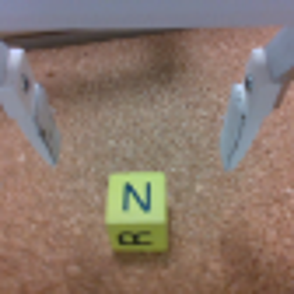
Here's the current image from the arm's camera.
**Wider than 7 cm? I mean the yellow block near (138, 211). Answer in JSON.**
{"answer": false}

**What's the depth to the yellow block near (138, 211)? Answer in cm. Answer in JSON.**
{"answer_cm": 20.3}

